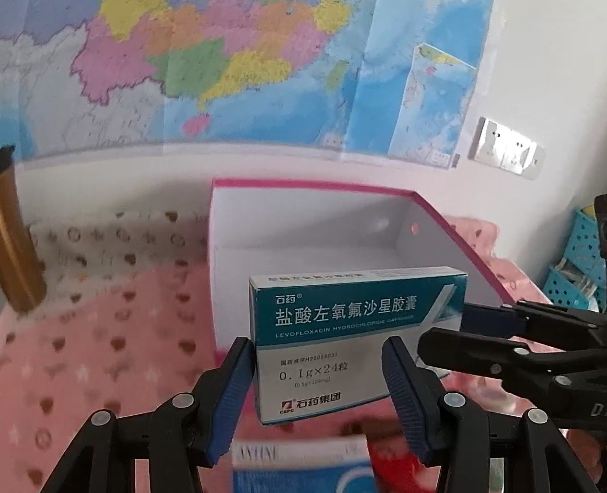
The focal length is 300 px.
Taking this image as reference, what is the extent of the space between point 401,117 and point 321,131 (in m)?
0.122

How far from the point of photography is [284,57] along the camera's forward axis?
0.310 meters

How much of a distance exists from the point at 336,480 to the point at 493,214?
1.977 feet

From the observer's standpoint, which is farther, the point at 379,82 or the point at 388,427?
the point at 379,82

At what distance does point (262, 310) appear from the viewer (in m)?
0.109

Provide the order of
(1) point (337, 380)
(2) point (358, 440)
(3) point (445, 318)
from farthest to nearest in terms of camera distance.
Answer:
1. (2) point (358, 440)
2. (3) point (445, 318)
3. (1) point (337, 380)

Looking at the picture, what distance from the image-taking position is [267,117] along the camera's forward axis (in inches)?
13.86

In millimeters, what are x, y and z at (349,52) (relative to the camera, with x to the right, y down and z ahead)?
(55, -253, 320)

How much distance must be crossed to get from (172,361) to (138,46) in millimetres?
359

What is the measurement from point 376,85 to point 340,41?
79 millimetres

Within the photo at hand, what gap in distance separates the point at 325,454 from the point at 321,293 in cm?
15.4

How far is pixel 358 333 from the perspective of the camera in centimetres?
12.4

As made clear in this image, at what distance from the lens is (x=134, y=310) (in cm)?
29.7

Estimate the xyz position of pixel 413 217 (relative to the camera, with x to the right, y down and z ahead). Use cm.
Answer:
(16.4, -4.5, 42.4)

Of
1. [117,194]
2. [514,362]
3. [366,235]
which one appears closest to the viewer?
[514,362]

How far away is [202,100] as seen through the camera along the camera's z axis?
12.51 inches

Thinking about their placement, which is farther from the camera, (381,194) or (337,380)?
(381,194)

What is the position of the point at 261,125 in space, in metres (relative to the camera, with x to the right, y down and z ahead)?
(-0.056, -0.155, 0.356)

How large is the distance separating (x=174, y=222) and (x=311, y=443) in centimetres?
31.2

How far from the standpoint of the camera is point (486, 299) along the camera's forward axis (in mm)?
285

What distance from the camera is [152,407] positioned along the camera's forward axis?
0.210 m

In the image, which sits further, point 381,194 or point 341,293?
point 381,194

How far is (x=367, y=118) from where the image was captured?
14.99 inches
